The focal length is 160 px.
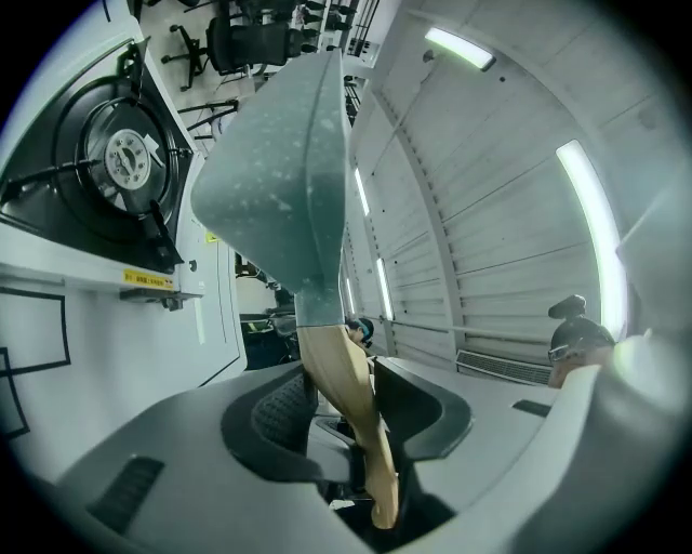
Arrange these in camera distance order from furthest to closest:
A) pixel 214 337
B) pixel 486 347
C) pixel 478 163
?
1. pixel 486 347
2. pixel 478 163
3. pixel 214 337

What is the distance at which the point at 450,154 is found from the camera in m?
1.520

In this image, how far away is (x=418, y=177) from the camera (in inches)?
78.51

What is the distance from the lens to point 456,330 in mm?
1774

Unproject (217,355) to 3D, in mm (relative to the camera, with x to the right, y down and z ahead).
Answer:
(-333, 205, 343)

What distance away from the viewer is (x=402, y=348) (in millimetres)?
3377

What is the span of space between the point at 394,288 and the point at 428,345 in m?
1.386

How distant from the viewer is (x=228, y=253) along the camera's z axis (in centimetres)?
50.7

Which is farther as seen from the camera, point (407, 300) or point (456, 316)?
point (407, 300)

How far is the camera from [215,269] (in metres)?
0.412

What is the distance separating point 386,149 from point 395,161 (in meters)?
0.413

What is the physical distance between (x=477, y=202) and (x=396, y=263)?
1966 mm

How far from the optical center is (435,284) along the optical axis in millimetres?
2259

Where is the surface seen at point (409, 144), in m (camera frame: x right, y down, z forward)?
(1.028, -2.129, 2.089)

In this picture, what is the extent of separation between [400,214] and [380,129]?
1.841 meters

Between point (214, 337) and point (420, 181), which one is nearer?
point (214, 337)

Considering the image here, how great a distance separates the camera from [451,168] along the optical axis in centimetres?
158.0

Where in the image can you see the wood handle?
(336,379)
